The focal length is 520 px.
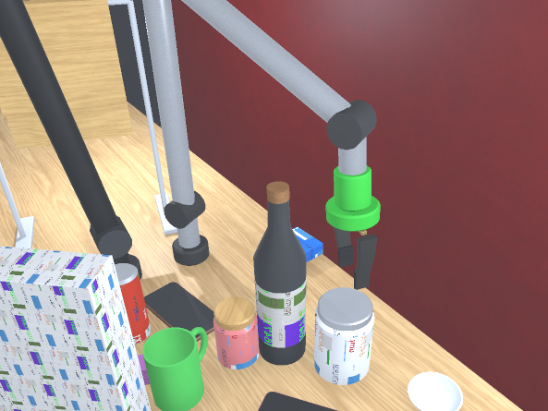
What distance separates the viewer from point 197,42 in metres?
1.76

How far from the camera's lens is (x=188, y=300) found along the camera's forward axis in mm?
935

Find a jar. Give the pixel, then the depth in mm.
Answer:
[343,335], 713 mm

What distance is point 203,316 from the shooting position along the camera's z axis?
0.90 metres

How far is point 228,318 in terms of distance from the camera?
76.4 centimetres

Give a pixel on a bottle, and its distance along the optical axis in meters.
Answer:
[280,284], 0.722 meters

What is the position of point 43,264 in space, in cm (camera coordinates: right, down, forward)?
(-25.2, 6.5, 58.6)

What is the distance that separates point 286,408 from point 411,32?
71.0cm

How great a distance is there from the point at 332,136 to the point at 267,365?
0.37 meters

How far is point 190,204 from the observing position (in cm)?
97.9

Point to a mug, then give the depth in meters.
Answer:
(177,379), 0.708 meters

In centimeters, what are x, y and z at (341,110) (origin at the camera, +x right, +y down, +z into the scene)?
(9.4, -13.1, 72.0)

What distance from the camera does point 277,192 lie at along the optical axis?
672mm

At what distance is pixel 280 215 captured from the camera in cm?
69.0

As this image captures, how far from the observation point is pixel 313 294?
95.0cm

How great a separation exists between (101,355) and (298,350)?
0.32m

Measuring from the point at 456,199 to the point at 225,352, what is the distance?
546 millimetres
